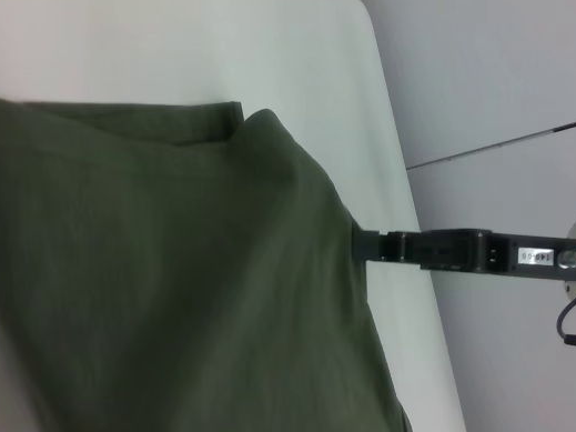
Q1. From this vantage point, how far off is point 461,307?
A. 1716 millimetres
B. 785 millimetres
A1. B

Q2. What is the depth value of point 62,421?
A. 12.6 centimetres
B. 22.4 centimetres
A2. B

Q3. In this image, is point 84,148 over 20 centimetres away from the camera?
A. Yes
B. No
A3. A

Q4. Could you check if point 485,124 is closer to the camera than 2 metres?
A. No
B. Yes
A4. B

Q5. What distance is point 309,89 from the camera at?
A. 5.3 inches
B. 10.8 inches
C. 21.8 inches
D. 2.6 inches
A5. C

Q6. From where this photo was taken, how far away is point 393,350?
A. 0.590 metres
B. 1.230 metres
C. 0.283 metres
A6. A

